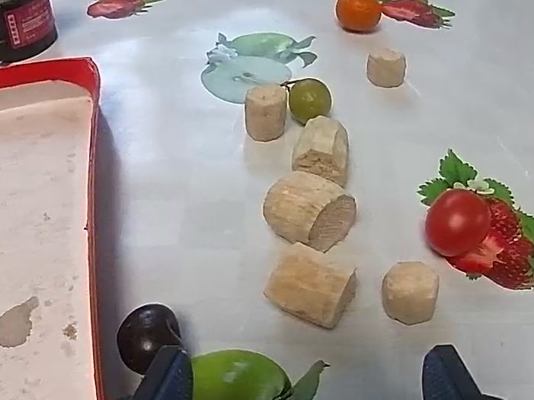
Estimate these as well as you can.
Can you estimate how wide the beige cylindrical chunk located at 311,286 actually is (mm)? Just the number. 34
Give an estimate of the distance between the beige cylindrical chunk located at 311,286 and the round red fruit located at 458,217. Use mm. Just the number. 80
